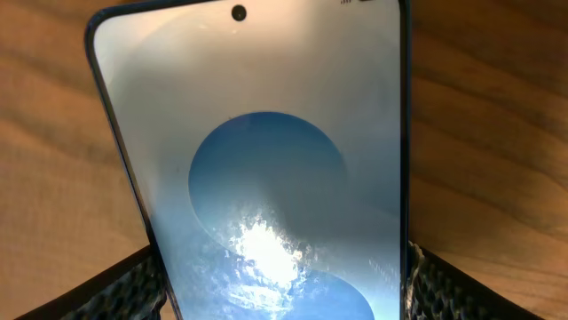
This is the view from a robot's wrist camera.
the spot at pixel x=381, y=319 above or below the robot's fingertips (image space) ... Below
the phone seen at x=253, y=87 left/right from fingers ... 0.7 cm to the left
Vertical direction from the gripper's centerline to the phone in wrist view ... Up
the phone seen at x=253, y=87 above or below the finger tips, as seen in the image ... Above
